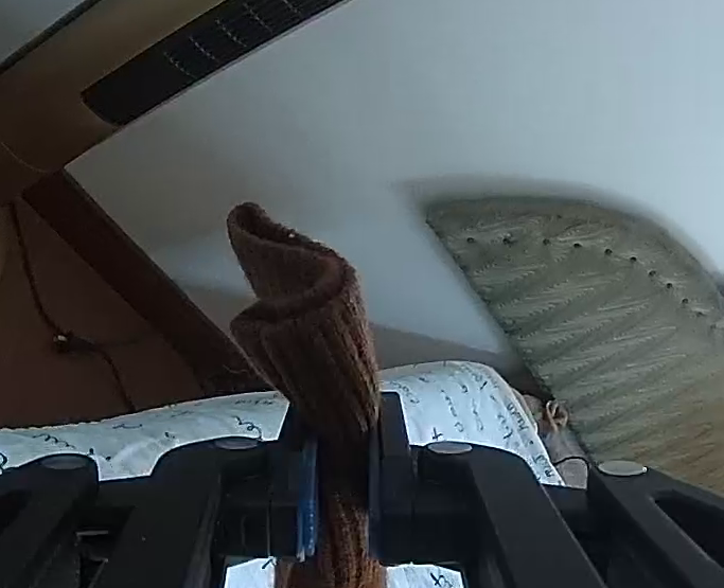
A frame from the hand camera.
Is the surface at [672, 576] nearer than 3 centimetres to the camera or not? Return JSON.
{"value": false}

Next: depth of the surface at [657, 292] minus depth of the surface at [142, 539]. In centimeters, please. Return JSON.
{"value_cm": 107}

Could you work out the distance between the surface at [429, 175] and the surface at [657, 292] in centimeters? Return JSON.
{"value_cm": 40}

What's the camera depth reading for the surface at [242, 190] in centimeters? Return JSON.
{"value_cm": 107}

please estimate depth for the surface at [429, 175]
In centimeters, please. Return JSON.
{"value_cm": 105}

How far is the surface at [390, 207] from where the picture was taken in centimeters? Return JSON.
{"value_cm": 109}

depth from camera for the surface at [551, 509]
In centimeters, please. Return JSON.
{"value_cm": 9}

